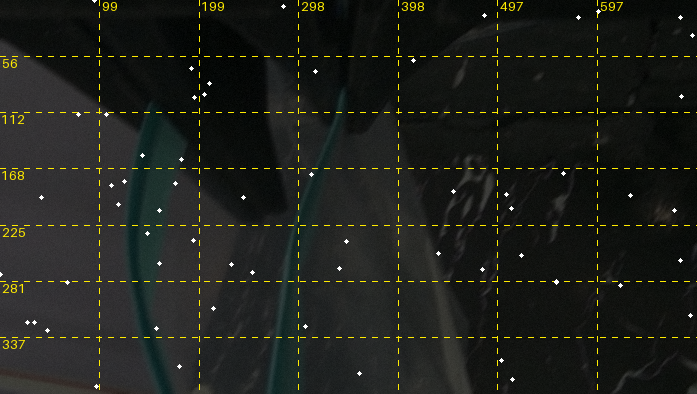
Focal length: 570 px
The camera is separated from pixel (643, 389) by 23.5 centimetres.
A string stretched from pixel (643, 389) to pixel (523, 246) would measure 10.3 centimetres.
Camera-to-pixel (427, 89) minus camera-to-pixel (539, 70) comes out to 12.0 centimetres.
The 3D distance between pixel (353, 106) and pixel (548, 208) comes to 22.3 centimetres.
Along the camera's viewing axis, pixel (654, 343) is 23.7 centimetres out.
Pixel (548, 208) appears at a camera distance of 31.3 centimetres.
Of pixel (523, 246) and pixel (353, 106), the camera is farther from pixel (523, 246).
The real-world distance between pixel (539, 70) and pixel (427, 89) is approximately 13.2 centimetres.
